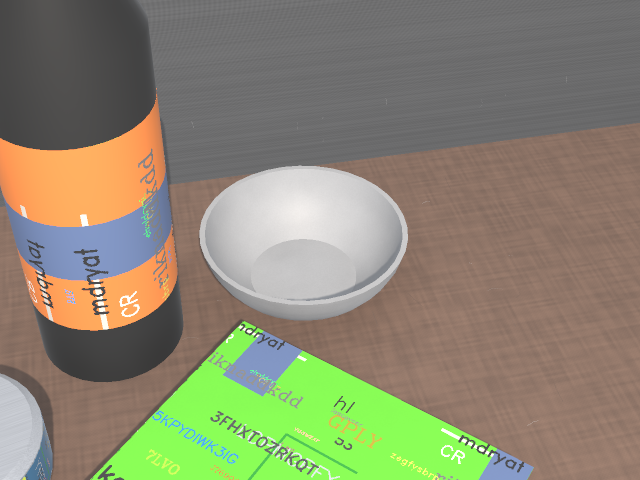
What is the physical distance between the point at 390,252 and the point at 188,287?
11.7 cm

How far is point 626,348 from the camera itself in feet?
1.699

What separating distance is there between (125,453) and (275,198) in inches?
7.72

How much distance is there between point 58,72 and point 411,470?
0.227m

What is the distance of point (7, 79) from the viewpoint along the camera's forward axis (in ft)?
1.224

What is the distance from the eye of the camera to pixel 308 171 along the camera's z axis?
0.568 m

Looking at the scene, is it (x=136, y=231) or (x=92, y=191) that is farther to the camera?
(x=136, y=231)

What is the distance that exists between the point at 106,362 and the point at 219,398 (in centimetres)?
7.0

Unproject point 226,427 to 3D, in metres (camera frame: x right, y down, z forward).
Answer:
(-0.043, 0.087, 0.440)

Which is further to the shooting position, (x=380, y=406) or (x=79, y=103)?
(x=380, y=406)

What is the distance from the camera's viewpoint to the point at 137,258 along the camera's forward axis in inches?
17.67

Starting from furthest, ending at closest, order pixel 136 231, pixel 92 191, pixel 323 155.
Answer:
pixel 323 155 → pixel 136 231 → pixel 92 191

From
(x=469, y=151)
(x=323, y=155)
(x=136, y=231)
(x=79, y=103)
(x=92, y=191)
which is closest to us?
(x=79, y=103)

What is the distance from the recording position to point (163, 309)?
0.485 m

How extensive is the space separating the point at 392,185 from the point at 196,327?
0.560 ft

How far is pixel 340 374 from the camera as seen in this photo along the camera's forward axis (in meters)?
0.465

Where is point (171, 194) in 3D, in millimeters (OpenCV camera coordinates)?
(-95, -29, 608)

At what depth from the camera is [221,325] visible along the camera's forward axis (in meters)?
0.525

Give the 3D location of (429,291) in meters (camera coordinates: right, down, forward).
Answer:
(0.063, 0.030, 0.548)

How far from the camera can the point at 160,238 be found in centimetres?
45.8

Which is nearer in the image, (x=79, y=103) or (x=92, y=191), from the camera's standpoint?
(x=79, y=103)

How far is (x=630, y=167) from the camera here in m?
0.637

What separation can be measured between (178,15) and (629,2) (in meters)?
0.412
